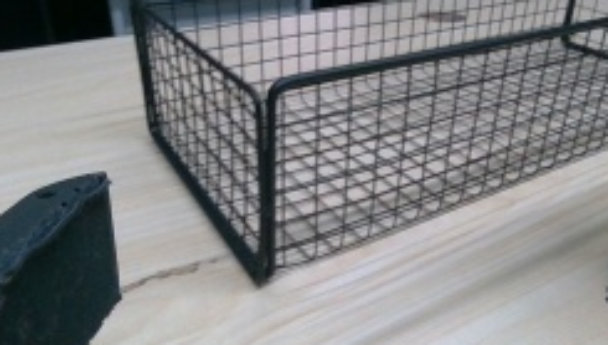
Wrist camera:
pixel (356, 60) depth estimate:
17.3 in
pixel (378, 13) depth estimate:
22.7 in
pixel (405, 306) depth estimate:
7.8 in
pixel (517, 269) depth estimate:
8.5 in
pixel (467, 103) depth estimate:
13.9 in
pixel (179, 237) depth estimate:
9.2 in
